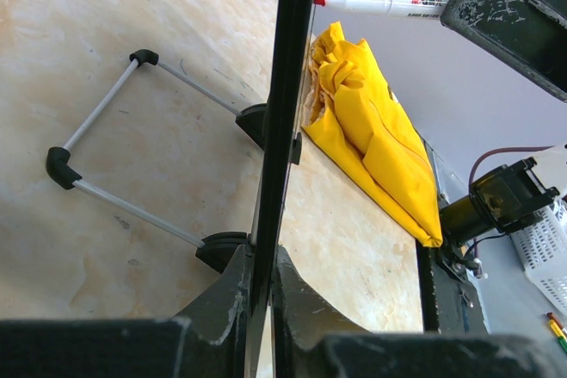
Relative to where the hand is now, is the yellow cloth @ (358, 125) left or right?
right

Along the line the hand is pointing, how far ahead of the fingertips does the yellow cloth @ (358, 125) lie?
27.1 cm

